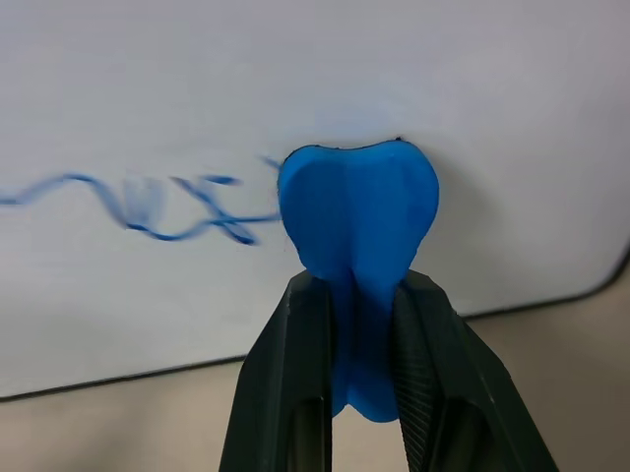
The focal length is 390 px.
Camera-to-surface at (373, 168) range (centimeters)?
7.9cm
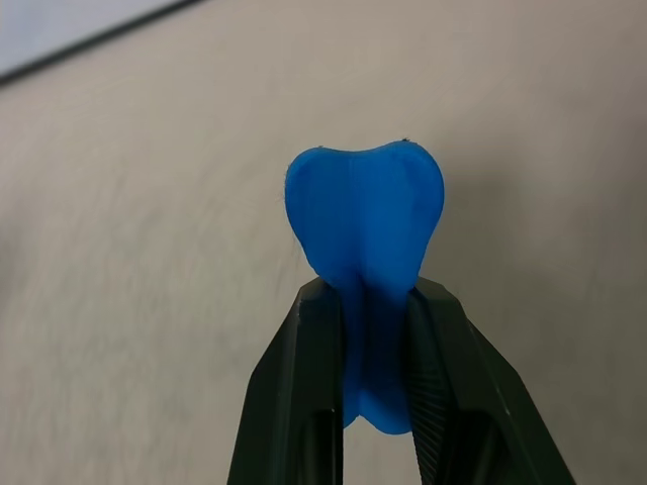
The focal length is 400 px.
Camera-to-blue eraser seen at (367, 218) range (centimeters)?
8.2cm
